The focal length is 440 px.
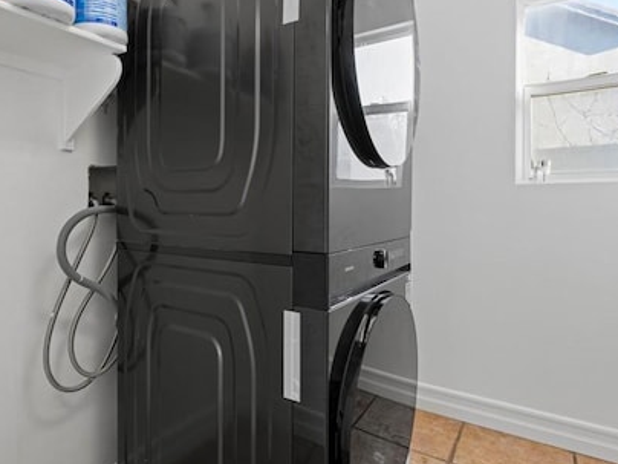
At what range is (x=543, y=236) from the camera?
2581 millimetres

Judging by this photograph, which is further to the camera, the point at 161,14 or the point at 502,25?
the point at 502,25

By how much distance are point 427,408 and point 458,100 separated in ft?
6.14

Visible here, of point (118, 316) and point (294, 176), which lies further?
point (118, 316)

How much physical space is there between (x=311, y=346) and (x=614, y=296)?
2.01 meters

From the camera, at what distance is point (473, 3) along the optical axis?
2.70 metres

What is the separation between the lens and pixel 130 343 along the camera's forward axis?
1429mm

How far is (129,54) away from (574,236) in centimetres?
233

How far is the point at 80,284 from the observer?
135cm

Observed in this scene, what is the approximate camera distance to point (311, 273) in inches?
41.6

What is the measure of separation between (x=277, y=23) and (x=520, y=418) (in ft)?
8.11

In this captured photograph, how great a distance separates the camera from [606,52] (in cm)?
255

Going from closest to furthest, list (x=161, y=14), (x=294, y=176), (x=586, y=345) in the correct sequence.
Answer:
(x=294, y=176)
(x=161, y=14)
(x=586, y=345)

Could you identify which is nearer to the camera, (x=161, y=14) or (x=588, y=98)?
(x=161, y=14)

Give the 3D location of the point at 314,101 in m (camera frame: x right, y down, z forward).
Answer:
(0.01, -0.31, 1.04)

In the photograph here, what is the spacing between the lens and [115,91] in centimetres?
149

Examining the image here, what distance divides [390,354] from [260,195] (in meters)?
0.62

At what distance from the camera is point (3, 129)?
121cm

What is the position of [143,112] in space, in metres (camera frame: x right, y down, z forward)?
(-0.54, -0.39, 1.34)

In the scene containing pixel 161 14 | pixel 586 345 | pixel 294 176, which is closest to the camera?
pixel 294 176

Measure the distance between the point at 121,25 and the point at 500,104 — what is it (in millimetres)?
2182

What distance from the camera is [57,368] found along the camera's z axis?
1.43 metres

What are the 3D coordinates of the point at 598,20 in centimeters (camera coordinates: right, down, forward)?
(151, -113, 257)
